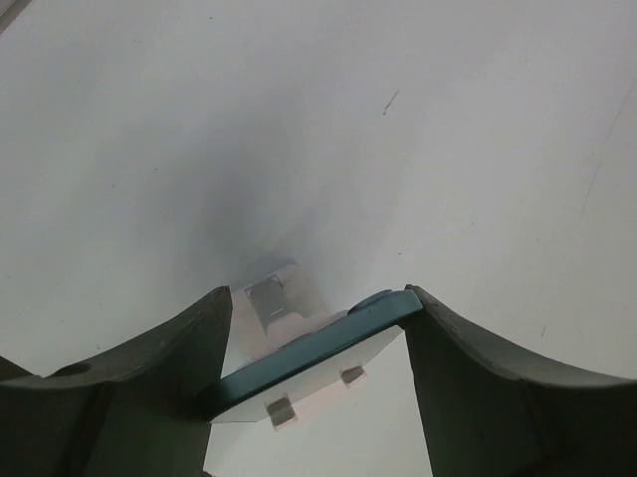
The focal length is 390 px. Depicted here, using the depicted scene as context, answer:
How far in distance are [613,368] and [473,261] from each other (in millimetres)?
177

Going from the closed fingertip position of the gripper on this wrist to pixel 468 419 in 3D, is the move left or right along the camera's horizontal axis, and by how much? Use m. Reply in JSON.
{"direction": "right", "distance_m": 0.032}

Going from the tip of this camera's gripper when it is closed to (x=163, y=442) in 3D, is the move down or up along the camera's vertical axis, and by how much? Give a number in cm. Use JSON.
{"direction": "down", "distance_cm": 2.7}

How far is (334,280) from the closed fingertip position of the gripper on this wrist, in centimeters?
15.3

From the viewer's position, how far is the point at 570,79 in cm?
35.7

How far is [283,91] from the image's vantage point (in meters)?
0.298

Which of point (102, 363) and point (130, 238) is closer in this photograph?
point (102, 363)

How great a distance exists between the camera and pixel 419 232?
319mm

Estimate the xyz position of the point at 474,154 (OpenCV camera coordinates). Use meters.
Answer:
(0.131, -0.075, 0.332)

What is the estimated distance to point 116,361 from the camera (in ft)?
0.265

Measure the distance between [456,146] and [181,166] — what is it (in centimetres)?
22.2

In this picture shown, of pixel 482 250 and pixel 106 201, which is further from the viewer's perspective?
pixel 482 250

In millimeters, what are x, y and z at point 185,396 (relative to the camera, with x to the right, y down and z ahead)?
(-35, 40, 99)

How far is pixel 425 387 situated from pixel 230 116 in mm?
242

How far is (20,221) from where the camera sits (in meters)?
0.256

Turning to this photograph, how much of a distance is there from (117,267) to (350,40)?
0.815 feet

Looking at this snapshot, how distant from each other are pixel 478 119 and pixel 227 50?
214 mm

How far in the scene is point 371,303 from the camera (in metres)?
0.122

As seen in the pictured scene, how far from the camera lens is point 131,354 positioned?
0.085 m

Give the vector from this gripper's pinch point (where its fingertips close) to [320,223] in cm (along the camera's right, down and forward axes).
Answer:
(0.1, -3.2, 15.2)

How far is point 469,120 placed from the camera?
0.332 m

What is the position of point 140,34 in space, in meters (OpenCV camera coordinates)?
(-0.130, -0.149, 0.277)

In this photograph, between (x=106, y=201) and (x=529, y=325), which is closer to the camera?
(x=106, y=201)

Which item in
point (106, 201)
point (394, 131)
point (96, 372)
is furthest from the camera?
point (394, 131)

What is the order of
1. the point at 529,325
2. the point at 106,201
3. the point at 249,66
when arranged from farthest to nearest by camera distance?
the point at 529,325 → the point at 249,66 → the point at 106,201

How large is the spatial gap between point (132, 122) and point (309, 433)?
0.262 metres

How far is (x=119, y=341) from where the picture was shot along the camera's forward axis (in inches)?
10.52
